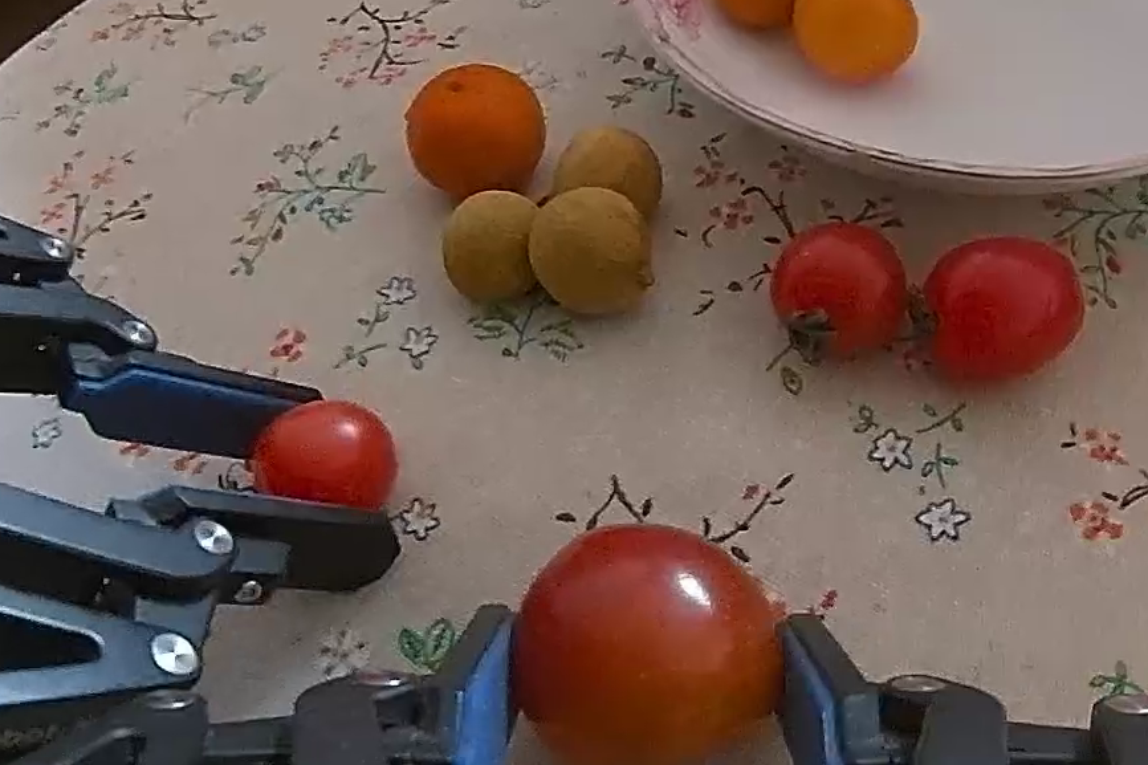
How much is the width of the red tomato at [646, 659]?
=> 1.4 inches
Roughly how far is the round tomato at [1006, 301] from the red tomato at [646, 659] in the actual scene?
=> 4.3 inches
